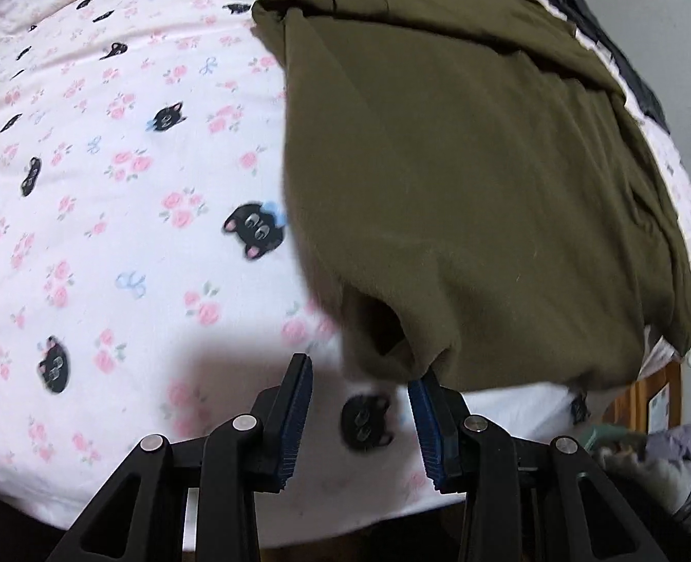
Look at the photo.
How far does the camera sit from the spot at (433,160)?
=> 179 mm
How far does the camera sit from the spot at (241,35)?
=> 202 mm
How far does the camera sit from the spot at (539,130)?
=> 210 mm
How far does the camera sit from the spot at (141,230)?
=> 147 mm
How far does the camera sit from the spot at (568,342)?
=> 157 mm
